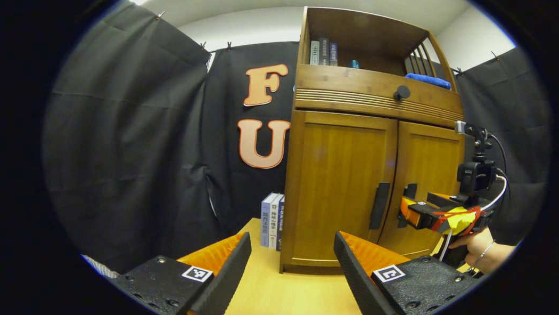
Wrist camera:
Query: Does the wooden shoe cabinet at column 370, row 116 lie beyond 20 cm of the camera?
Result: Yes.
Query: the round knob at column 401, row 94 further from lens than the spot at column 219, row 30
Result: No.
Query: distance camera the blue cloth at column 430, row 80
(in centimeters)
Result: Approximately 33.7 cm.
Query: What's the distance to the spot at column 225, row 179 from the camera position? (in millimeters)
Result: 1119 mm or so.
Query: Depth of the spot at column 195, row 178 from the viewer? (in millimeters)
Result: Depth: 984 mm.
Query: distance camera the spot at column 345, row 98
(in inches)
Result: It's roughly 15.5 in from the lens.
